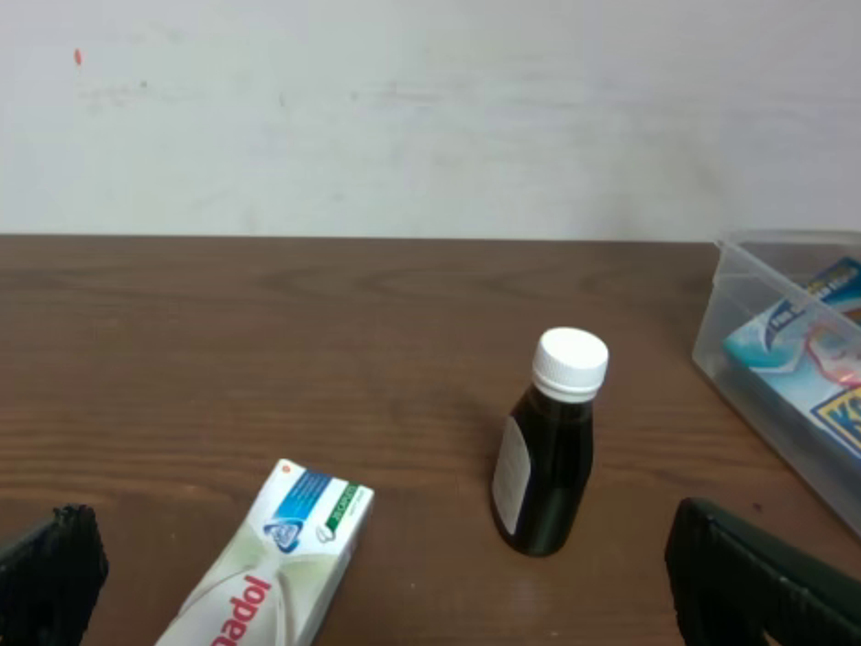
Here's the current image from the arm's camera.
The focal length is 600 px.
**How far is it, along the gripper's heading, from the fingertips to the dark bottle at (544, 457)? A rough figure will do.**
The remaining forward travel before the fingers are even with the dark bottle at (544, 457) is 14 cm.

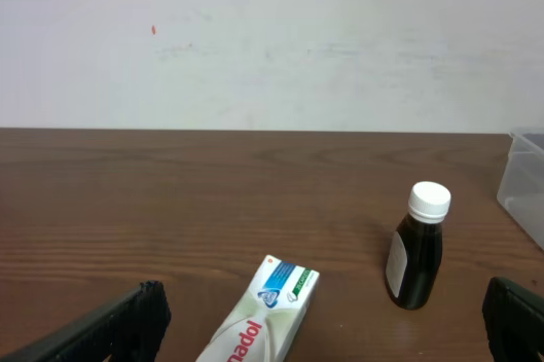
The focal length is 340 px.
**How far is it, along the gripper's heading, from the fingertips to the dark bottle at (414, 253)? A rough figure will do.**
The remaining forward travel before the fingers are even with the dark bottle at (414, 253) is 14 cm.

